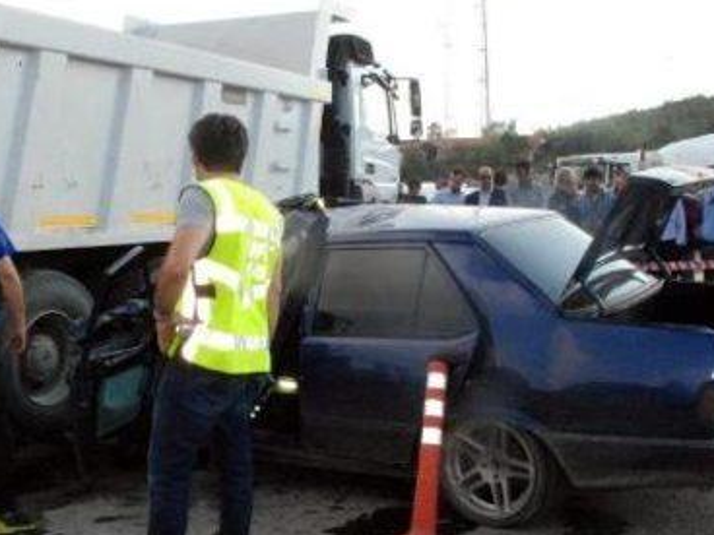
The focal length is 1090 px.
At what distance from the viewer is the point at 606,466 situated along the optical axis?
4602 millimetres

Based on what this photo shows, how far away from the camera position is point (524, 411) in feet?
15.4

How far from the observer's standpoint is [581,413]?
4615 millimetres

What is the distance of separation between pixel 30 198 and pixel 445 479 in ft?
9.87

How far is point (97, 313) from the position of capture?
5037mm

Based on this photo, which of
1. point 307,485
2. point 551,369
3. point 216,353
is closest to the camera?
point 216,353

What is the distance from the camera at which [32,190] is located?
6298mm

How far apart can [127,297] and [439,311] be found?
2.17 meters

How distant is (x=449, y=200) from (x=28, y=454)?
27.2 feet

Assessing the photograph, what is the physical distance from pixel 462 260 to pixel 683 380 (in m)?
1.09

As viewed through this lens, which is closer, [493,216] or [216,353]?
[216,353]

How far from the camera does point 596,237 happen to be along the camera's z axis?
15.6 feet

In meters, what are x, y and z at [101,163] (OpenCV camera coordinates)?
(-1.62, -0.66, 6.83)

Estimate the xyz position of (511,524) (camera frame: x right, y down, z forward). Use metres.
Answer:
(0.67, 1.12, 4.81)

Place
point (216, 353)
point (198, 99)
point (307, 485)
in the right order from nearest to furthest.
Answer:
1. point (216, 353)
2. point (307, 485)
3. point (198, 99)

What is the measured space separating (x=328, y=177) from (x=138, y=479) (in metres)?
5.47

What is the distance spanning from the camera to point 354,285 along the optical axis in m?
5.19

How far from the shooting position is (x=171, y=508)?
3.81 m

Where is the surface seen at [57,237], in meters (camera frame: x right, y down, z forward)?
(-1.82, -0.18, 6.51)

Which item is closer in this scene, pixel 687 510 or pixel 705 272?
pixel 687 510

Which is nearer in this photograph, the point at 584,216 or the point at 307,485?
the point at 307,485

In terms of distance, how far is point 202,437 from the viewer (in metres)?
3.82

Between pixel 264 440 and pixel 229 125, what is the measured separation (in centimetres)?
191
